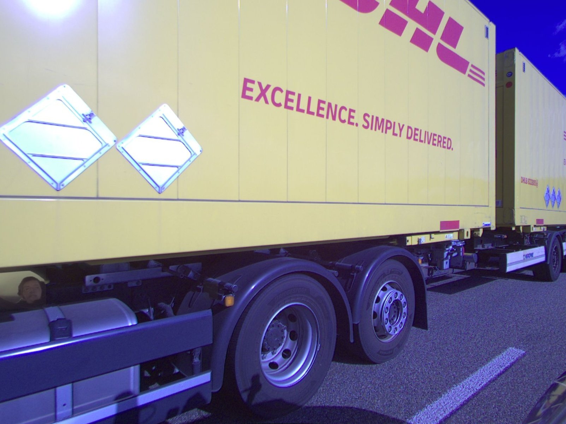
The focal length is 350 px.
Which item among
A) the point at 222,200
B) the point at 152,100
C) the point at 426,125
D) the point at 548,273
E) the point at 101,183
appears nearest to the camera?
the point at 101,183

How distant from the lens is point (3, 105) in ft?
4.75

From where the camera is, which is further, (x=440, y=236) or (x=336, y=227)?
(x=440, y=236)

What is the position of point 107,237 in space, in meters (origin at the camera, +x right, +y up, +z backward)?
(-0.85, -0.12, -1.71)

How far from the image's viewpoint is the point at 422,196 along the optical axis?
3687mm

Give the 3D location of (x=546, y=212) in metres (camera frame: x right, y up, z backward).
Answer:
(5.03, 0.00, -6.69)

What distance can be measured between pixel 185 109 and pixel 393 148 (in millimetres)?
2094

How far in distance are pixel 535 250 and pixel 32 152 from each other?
763cm

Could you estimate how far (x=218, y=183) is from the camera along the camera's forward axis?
7.02 ft

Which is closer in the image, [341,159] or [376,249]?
[341,159]

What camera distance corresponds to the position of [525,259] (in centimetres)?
616

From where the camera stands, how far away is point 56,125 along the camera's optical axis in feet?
5.17

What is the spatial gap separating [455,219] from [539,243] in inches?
191

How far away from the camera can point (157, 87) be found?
1873 mm

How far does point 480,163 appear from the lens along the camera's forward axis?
463 cm

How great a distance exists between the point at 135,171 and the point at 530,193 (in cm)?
650

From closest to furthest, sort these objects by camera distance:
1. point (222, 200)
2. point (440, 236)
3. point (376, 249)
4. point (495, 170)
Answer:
1. point (222, 200)
2. point (440, 236)
3. point (376, 249)
4. point (495, 170)

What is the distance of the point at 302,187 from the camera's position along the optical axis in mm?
2588

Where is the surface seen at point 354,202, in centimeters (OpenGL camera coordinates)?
(60, 8, -295)

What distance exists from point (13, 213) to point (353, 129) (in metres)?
2.35

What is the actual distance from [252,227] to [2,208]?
49.9 inches

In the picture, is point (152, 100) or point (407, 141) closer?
point (152, 100)

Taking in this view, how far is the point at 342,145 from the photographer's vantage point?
2.85 meters
